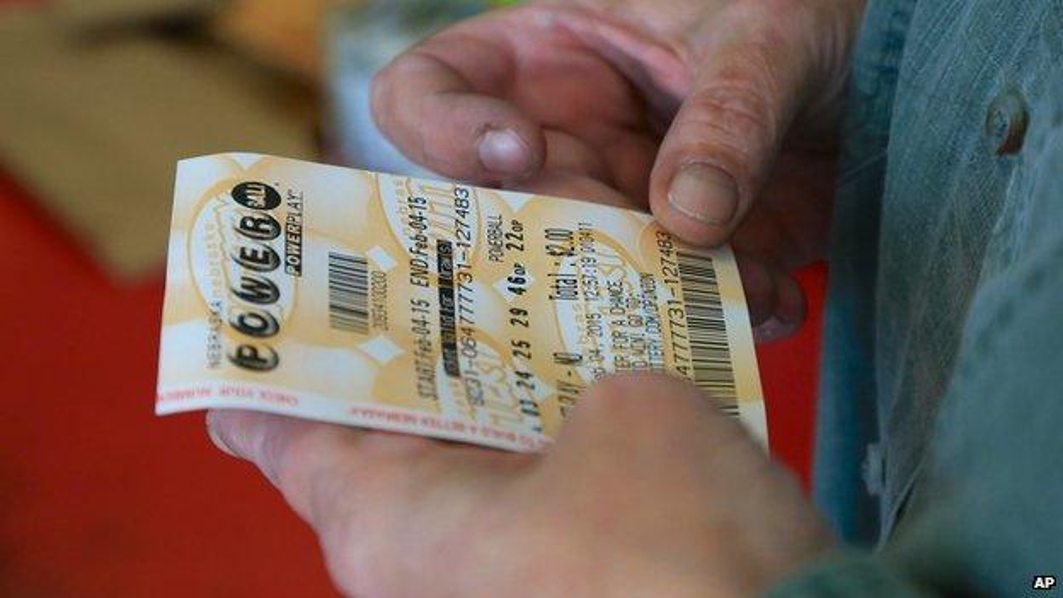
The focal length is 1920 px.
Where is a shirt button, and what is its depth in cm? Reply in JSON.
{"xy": [1007, 123], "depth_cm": 32.3}
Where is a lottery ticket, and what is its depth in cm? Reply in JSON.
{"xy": [433, 302], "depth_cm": 33.2}
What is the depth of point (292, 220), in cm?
33.7
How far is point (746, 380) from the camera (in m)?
0.337
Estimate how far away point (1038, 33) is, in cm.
32.4
